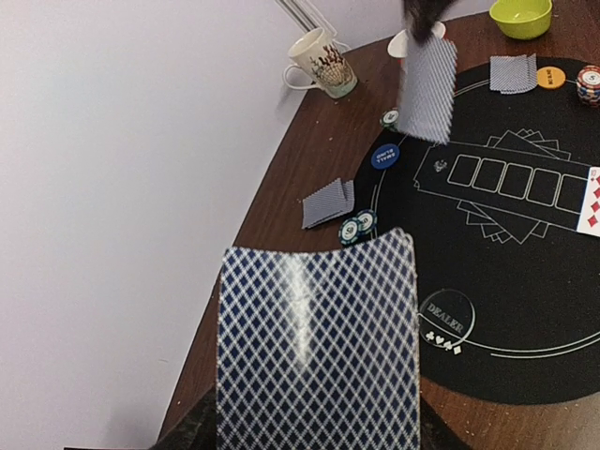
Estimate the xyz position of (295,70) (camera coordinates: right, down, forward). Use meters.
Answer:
(-0.034, -0.413, 0.723)

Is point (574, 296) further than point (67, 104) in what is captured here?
No

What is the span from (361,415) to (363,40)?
0.884m

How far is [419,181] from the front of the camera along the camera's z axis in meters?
0.401

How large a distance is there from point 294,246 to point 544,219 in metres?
0.360

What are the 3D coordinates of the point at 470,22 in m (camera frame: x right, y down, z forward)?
(0.326, -0.430, 0.482)

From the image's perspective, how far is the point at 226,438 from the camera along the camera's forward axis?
0.068 metres

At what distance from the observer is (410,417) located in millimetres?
65

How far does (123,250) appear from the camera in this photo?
1.612 feet

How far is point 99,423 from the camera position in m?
0.443

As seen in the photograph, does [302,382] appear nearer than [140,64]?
Yes

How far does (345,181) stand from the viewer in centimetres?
49.7

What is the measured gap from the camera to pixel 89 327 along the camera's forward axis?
0.447m

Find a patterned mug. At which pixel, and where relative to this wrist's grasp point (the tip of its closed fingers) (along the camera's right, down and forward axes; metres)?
(322, 64), offset (0.024, -0.387, 0.466)

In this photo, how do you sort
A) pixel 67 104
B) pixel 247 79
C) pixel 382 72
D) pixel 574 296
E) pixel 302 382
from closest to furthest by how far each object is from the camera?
pixel 302 382 → pixel 574 296 → pixel 67 104 → pixel 382 72 → pixel 247 79

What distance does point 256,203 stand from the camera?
63.9cm

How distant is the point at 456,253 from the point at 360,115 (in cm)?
34.3

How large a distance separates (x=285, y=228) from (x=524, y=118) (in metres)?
0.412
